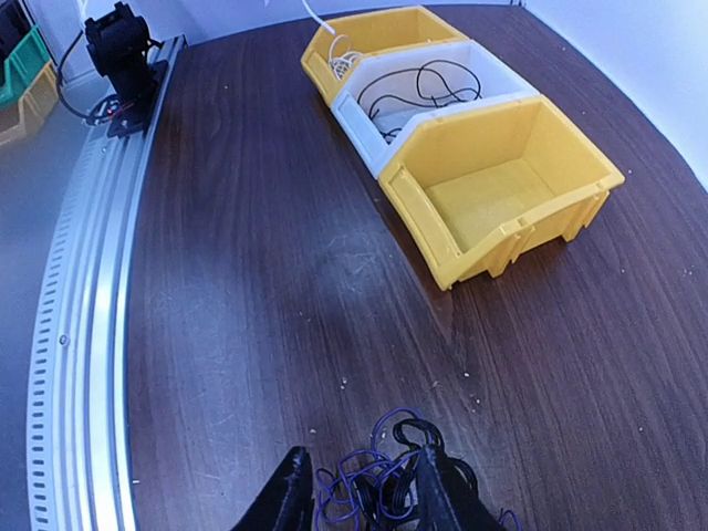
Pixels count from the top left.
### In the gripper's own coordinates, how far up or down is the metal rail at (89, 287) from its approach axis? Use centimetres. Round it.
6 centimeters down

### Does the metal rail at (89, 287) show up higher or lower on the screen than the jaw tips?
higher

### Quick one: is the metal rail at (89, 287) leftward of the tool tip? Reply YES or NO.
YES

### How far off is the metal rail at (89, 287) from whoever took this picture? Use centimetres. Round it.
31 centimeters

